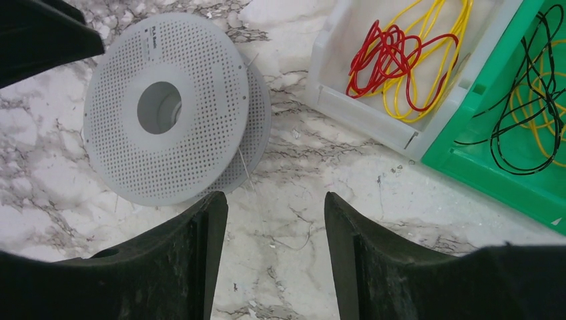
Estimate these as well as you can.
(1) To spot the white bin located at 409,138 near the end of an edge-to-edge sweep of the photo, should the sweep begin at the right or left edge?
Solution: Left
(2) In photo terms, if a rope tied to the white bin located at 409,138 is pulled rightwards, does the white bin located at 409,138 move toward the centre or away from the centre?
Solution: Away from the centre
